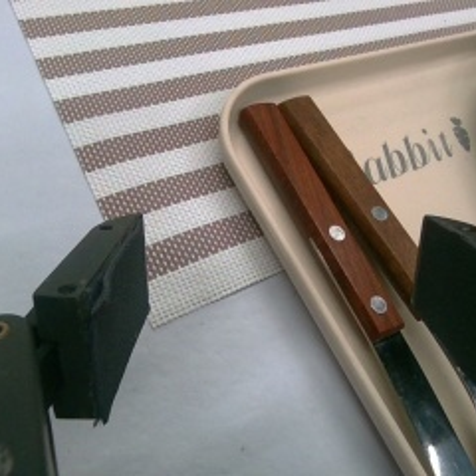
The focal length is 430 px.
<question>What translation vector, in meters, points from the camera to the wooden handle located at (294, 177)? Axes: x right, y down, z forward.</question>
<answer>0.021, -0.022, 0.158</answer>
